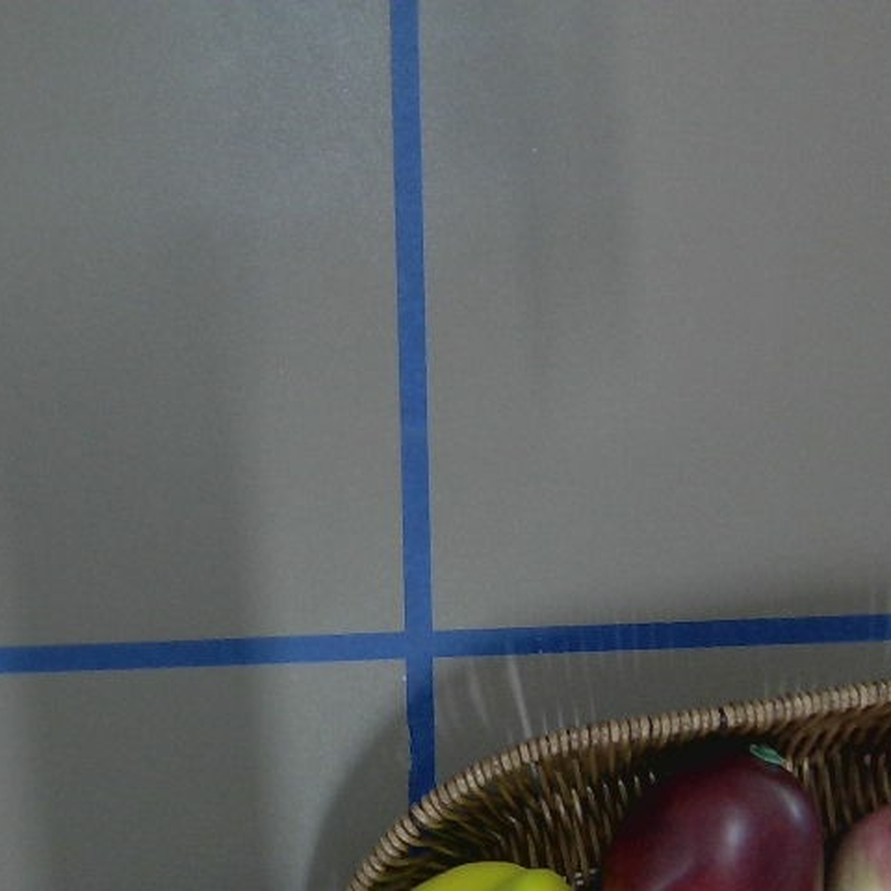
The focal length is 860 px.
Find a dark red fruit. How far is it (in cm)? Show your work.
Location: (732, 825)
Edge pixels: (628, 818), (817, 818)
Span in pixels = 817 - 628 = 189 px
Real span ~ 5.9 cm
Depth = focal length * real span / span in pixels = 860 * 5.9 / 189 = 26.8 cm
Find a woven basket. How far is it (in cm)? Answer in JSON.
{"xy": [546, 802], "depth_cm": 29.8}
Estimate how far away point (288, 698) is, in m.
0.31
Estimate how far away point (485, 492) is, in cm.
31.2
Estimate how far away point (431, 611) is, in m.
0.31
